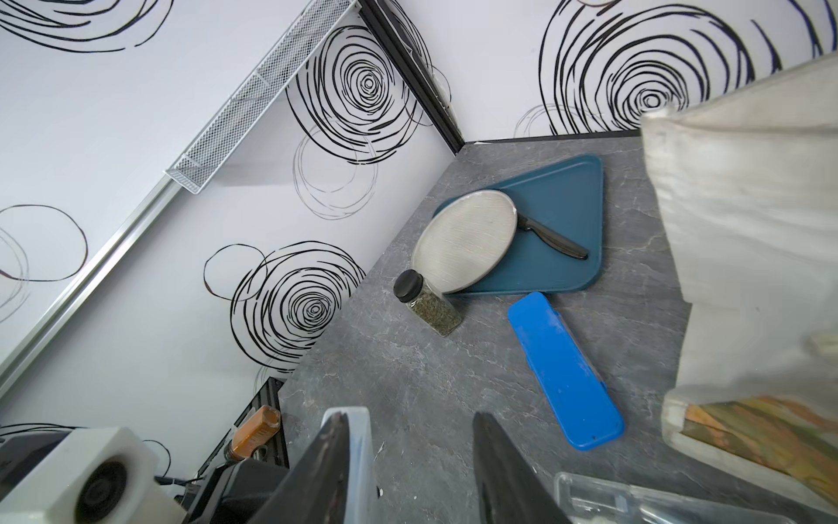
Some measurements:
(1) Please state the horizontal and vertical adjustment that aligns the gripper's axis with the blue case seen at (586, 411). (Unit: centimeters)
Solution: 15.8 cm right; 14.4 cm down
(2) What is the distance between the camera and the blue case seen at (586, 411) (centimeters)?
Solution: approximately 26.4 cm
